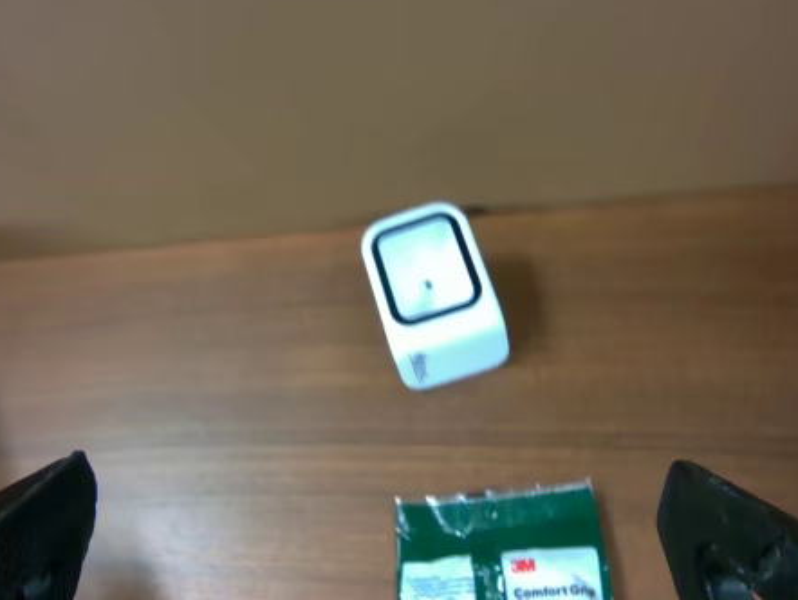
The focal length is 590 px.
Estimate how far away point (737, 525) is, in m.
0.075
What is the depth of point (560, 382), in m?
0.455
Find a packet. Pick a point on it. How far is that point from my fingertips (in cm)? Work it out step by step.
Where the fingertips would meet: at (375, 488), depth ≈ 9.5 cm
Packet: at (493, 544), depth ≈ 38.8 cm
Ahead = object depth - fingertip depth = 38.8 - 9.5 = 29.3 cm
Right of the fingertips ≈ 7.8 cm
Down from the fingertips ≈ 14.6 cm
Straight-line distance = √(ahead² + right² + down²) = √(29.3² + 7.8² + 14.6²) = 33.7 cm
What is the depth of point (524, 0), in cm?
39.8
